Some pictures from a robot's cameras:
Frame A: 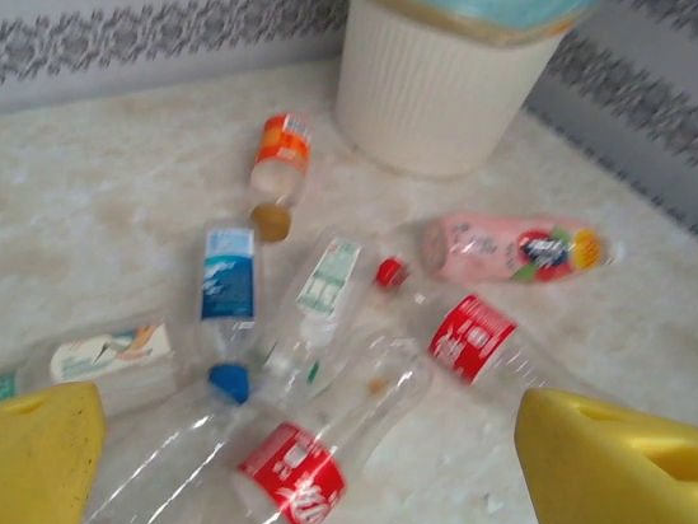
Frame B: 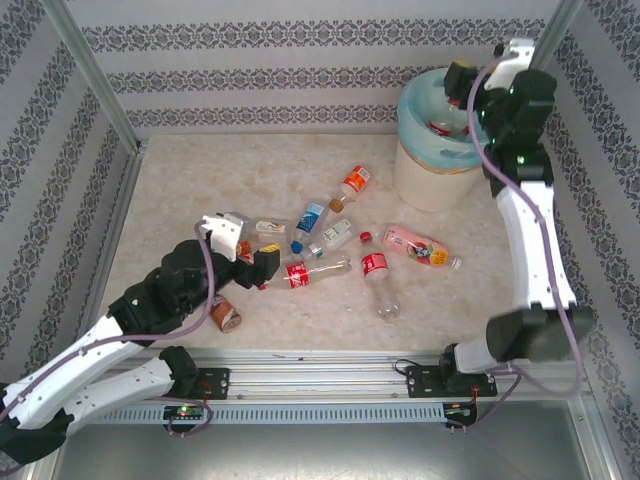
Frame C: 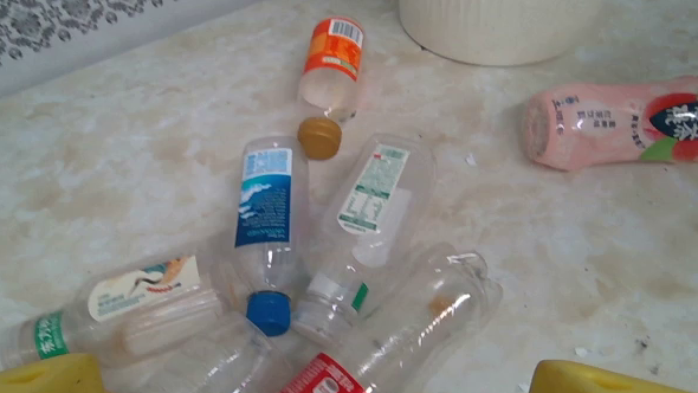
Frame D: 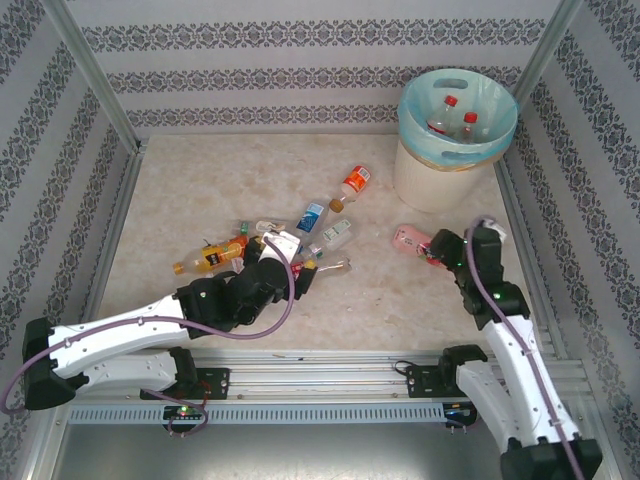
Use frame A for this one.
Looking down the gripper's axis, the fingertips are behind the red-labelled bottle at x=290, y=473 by 13.6 cm.
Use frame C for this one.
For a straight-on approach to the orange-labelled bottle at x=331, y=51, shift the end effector 1.6 cm to the right and 1.4 cm up.
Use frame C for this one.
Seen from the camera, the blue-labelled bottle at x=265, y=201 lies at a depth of 34.7 cm.
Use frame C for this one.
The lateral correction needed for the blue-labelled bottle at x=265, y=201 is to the left.
